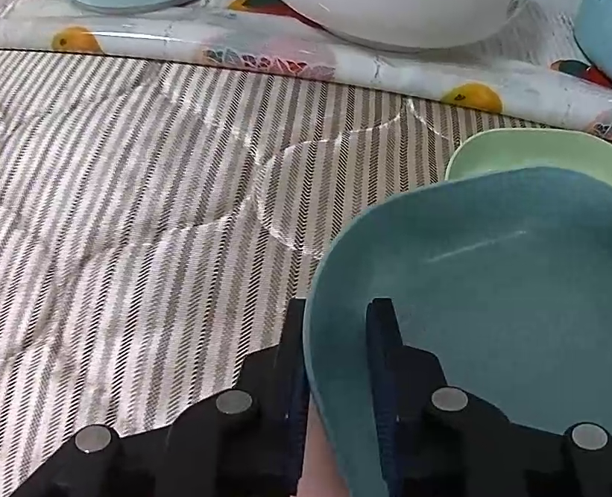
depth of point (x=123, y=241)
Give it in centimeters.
Approximately 19.7 centimeters
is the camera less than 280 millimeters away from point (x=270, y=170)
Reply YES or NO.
YES
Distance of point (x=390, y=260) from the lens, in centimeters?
Approximately 13.8 centimeters
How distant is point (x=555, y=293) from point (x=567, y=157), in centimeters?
Approximately 11.0 centimeters
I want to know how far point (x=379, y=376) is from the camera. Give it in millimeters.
Approximately 96 millimeters
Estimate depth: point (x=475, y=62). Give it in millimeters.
Approximately 257 millimeters
